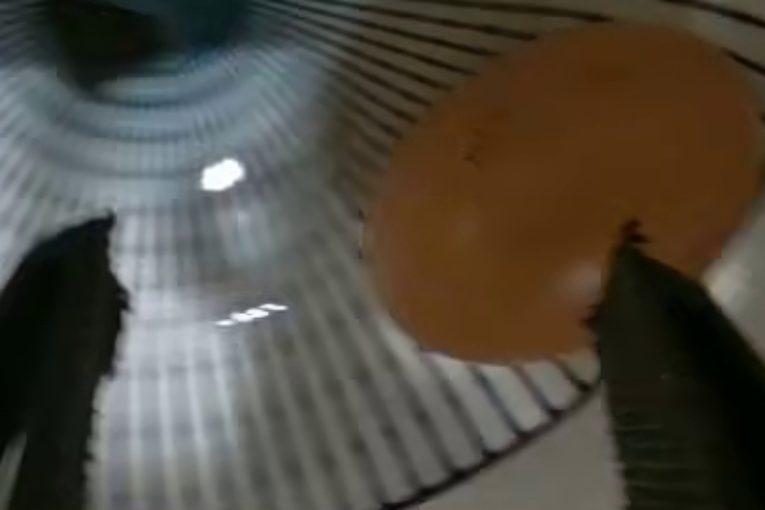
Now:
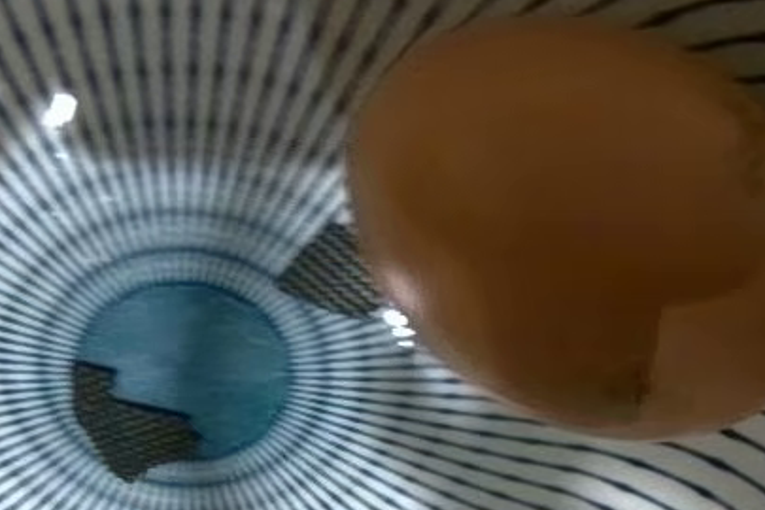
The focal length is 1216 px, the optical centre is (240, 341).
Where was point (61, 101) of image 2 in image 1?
out of view
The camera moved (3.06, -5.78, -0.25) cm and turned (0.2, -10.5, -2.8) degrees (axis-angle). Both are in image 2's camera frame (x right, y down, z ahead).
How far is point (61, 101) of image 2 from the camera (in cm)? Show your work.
In image 1: out of view, so can't triangulate
Depth ≈ 15.7 cm
